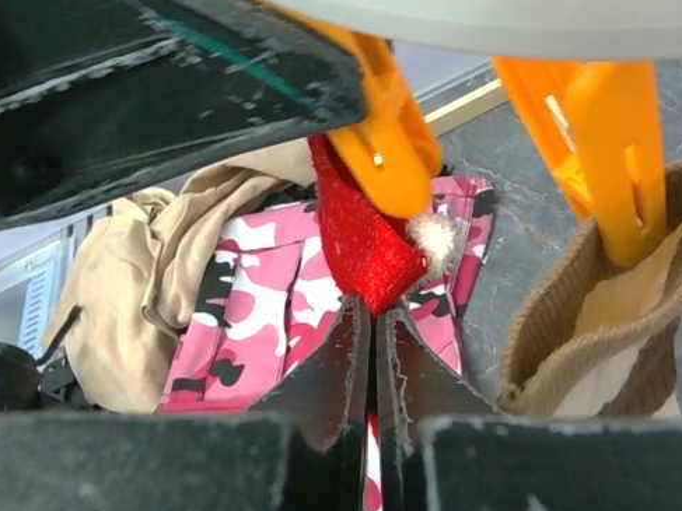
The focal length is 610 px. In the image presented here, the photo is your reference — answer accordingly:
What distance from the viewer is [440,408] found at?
0.263ft

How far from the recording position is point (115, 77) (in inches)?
4.62

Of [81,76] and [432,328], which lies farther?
[432,328]

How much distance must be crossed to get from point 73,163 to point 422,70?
0.621 meters

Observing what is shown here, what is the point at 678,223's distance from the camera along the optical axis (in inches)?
4.73

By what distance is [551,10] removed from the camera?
70mm

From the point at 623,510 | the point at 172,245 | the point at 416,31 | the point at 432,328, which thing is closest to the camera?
the point at 623,510

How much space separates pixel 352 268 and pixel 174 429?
0.357 feet

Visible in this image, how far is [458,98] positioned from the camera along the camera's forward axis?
652 millimetres

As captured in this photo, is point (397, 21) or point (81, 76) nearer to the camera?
point (397, 21)

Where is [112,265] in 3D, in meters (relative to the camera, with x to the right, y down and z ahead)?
(-0.224, 0.009, 0.614)

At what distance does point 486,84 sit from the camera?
64.7 cm

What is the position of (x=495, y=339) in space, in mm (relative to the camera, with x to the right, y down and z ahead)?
(123, 67, 476)

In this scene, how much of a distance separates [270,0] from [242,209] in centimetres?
53.4

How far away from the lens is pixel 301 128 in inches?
4.57

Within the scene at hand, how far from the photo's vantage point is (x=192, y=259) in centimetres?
56.3

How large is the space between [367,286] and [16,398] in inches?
18.58

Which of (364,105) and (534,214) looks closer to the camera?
(364,105)

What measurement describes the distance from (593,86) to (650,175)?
27 mm

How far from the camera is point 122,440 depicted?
35mm

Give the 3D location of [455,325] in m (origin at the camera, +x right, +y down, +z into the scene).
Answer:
(0.093, 0.056, 0.483)

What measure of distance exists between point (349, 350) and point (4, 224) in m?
0.078

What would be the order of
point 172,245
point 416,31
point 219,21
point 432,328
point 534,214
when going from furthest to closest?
point 172,245 → point 534,214 → point 432,328 → point 219,21 → point 416,31
